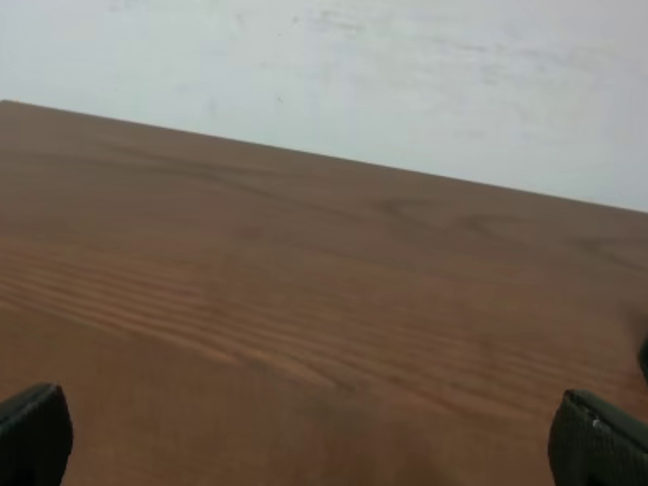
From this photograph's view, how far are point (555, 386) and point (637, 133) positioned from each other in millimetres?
362

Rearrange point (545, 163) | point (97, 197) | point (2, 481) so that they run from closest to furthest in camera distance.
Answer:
point (2, 481), point (97, 197), point (545, 163)

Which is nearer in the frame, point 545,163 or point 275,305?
point 275,305

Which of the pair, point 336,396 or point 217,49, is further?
point 217,49

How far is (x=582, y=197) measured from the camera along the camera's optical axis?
620mm

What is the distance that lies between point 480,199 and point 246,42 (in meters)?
0.330

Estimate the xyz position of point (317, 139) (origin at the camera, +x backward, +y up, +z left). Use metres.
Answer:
(-0.659, 0.130, 0.009)

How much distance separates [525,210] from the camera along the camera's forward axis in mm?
567

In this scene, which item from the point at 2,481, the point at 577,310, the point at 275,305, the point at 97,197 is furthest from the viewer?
the point at 97,197

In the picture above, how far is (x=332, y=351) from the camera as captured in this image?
357 millimetres

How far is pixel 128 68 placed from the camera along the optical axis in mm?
670

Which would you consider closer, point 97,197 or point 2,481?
point 2,481

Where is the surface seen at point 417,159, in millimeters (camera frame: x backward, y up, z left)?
(-643, 103, -114)

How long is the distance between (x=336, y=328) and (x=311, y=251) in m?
0.098

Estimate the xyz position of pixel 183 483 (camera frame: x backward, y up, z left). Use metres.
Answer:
(-0.265, -0.121, 0.071)

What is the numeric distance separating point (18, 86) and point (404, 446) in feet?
2.361

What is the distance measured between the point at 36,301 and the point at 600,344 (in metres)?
0.409

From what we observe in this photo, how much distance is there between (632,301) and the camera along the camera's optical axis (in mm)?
444

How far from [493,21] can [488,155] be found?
0.149 m

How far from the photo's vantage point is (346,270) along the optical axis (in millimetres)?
438

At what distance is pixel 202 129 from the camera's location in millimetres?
688

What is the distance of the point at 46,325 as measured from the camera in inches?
13.59

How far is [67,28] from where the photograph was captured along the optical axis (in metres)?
0.662
